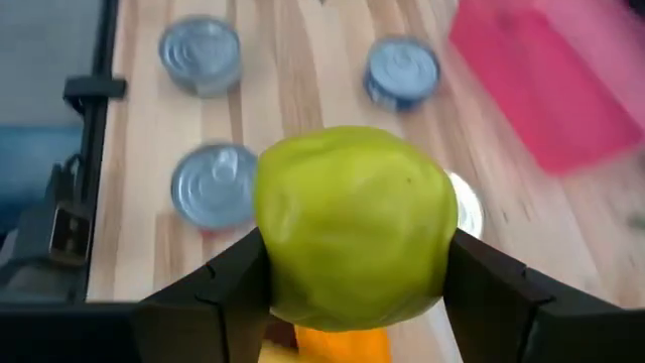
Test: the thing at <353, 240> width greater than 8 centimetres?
no
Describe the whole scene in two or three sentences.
A black gripper holds a shiny yellow-green item above a wooden table with a striped grain. Several round metal cans stand on the table, and a bright pink container is at the upper right. Something bright orange is partly visible at the bottom, and the left side shows a blurry grey and blue background beyond the table edge.
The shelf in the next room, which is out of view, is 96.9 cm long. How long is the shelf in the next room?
96.9 cm
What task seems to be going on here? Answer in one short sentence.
The gripper seems to be picking up or moving a yellow-green, pepper-like item above a table.
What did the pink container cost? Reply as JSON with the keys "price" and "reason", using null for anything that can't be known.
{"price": null, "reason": "The photo doesn't show what the pink container cost."}
